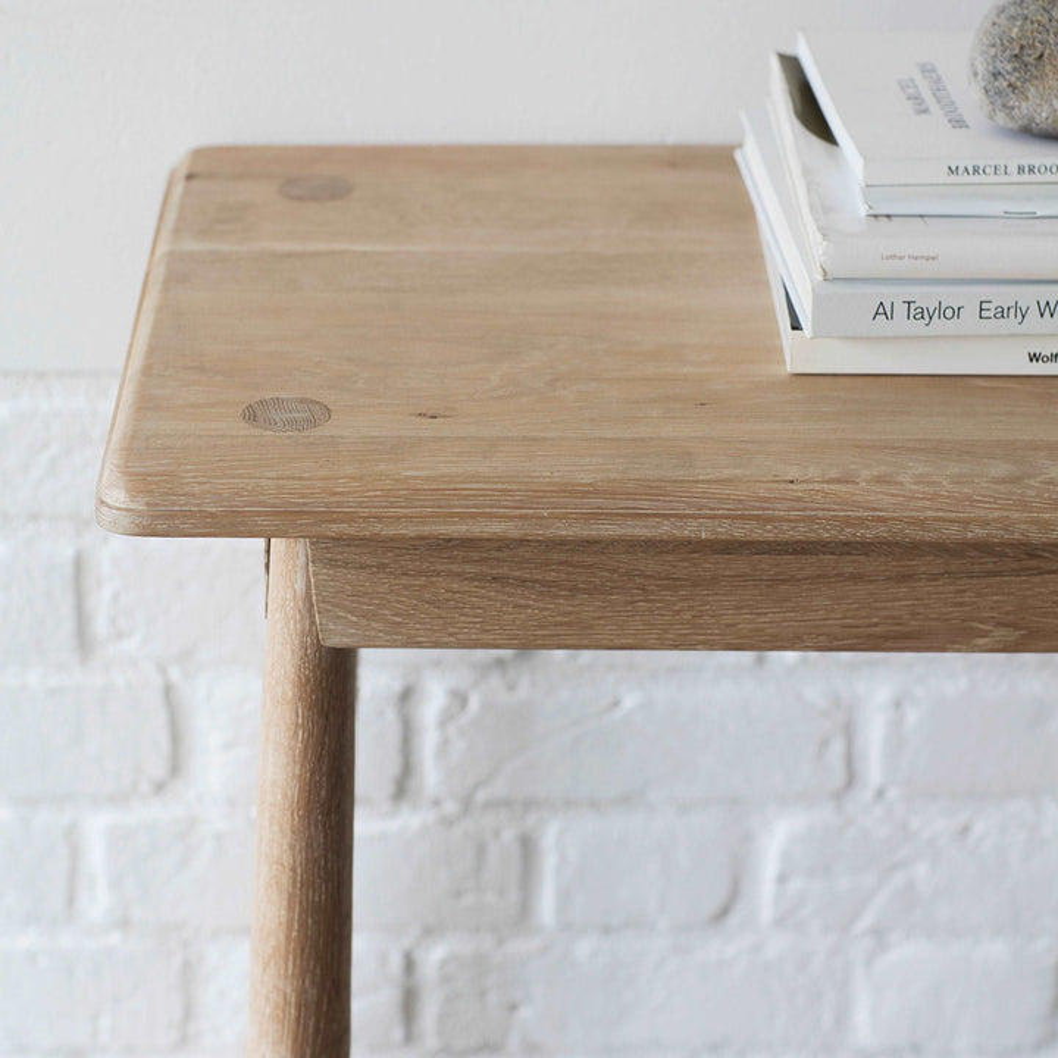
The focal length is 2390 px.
Given the brick near (639, 738) and the tapered wooden leg near (301, 828), the farther one from the lens is the brick.
From the tapered wooden leg near (301, 828) to the brick near (639, 738) it is 32.0 cm.
The Euclidean distance from pixel (562, 789) to pixel (506, 779) measures 3.1 cm.
The range from the camera to pixel (506, 779) is 126.0 cm.
Out of pixel (562, 789) and pixel (603, 409), closest to the camera is pixel (603, 409).
Along the camera's viewing axis, pixel (631, 0) is 109.6 cm out.
